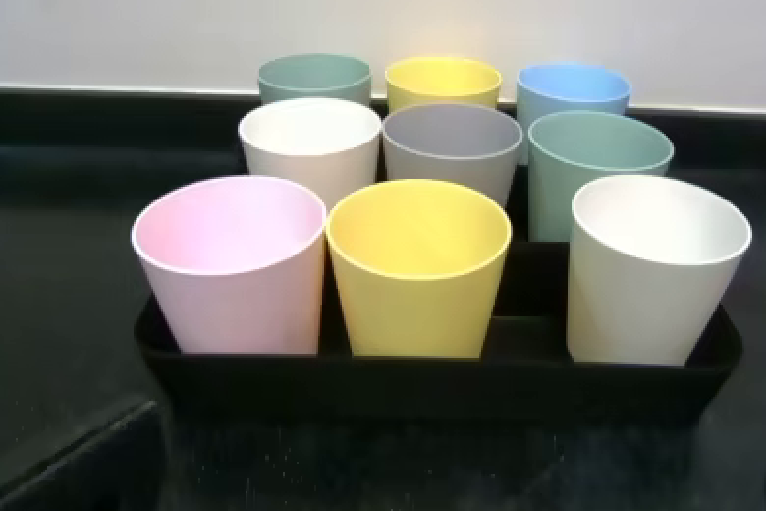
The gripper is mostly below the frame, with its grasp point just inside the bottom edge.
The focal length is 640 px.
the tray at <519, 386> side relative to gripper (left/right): right
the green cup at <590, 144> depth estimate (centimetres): 36.5
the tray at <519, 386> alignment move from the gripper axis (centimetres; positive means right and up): (2.6, -9.3)
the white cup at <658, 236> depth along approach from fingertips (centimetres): 20.4
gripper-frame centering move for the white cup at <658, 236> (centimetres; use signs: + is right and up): (9.2, -5.2)
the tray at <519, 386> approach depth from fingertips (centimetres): 14.2
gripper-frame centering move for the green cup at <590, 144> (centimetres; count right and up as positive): (7.1, -3.4)
